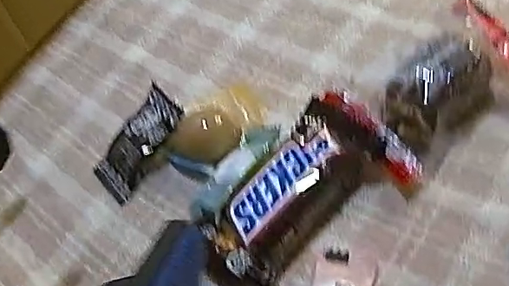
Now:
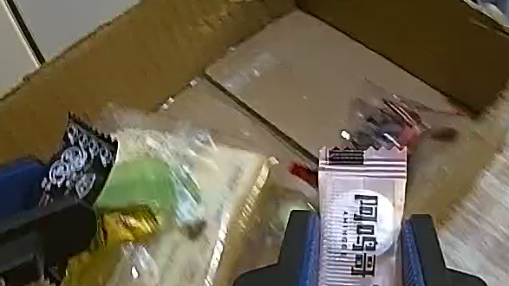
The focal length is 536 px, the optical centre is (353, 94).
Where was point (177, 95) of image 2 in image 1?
out of view
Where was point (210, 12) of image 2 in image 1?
out of view
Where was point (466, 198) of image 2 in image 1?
out of view
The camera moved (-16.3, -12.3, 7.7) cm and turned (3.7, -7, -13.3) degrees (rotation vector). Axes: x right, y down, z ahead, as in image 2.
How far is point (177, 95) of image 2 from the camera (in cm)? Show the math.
In image 1: out of view, so can't triangulate
Estimated depth ≈ 29.4 cm
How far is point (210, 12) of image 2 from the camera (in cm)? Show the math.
In image 1: out of view, so can't triangulate
Estimated depth ≈ 29.3 cm
